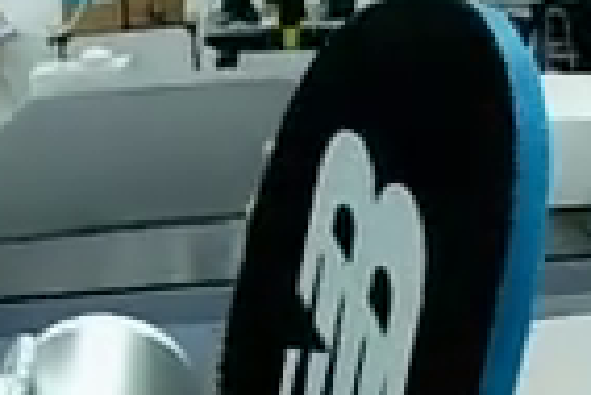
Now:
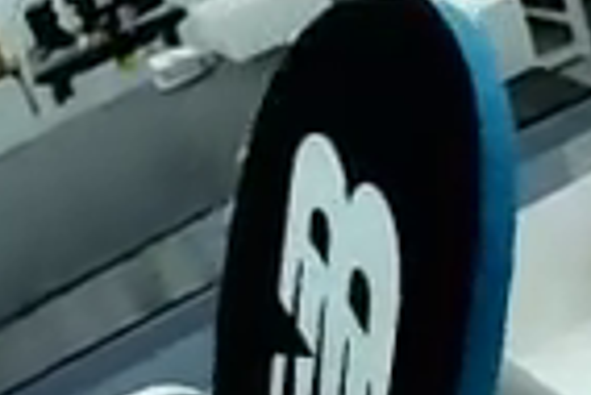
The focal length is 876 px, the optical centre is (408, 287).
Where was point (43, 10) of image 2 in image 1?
out of view
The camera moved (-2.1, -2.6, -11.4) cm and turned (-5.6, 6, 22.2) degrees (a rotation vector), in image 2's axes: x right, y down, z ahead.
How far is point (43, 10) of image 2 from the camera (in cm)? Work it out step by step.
In image 1: out of view, so can't triangulate
Depth ≈ 362.6 cm
